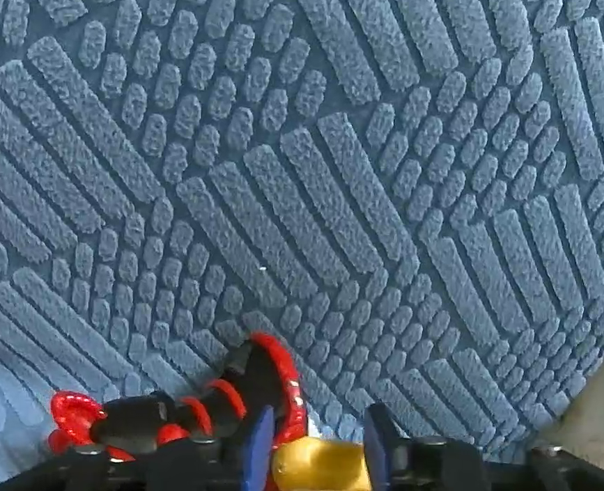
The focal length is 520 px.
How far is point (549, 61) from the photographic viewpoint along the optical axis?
145mm

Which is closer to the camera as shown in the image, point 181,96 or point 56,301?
point 181,96

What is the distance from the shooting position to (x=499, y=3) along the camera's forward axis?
13.4 centimetres

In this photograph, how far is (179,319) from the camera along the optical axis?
196 millimetres

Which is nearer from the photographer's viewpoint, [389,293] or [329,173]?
[329,173]

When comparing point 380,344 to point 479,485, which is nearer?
point 479,485

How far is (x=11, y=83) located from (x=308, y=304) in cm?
13.0

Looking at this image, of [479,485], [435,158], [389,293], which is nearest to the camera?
[479,485]

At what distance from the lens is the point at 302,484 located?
14.9 centimetres

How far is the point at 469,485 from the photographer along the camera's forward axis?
0.080m

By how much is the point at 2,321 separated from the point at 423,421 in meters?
0.193

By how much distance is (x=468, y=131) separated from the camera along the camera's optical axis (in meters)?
0.158

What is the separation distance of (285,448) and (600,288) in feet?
0.485

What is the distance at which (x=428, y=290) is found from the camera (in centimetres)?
19.5

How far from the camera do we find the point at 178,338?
20.3cm

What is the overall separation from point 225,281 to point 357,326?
5.5cm

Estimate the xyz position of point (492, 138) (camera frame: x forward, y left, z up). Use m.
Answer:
(0.161, -0.062, 0.036)

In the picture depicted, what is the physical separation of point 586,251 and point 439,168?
0.249 ft

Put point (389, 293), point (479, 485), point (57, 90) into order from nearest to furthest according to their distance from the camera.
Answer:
point (479, 485) < point (57, 90) < point (389, 293)

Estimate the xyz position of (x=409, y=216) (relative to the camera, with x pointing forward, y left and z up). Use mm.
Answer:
(176, -37, 10)

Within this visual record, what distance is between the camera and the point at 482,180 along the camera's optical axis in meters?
0.170

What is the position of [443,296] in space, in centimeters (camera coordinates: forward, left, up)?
(19.8, -5.5, -1.9)

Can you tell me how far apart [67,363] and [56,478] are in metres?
0.126
